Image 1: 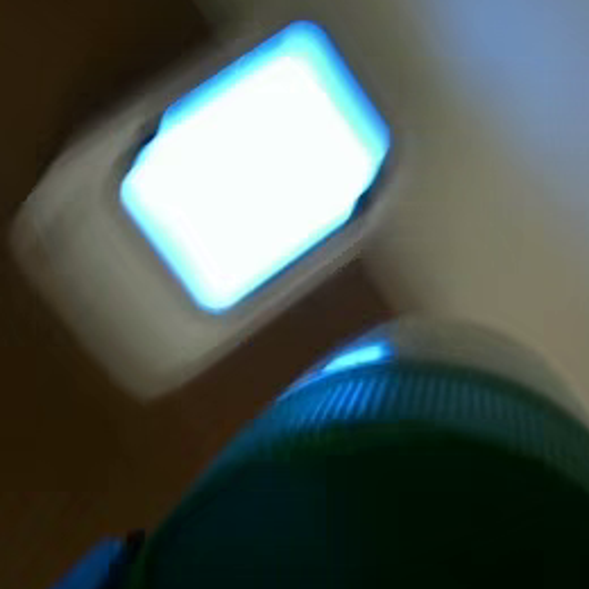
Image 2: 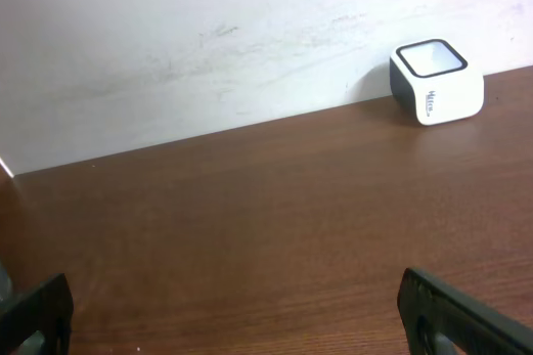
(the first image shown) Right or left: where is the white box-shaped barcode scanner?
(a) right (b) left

b

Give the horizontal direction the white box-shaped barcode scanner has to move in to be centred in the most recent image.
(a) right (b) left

b

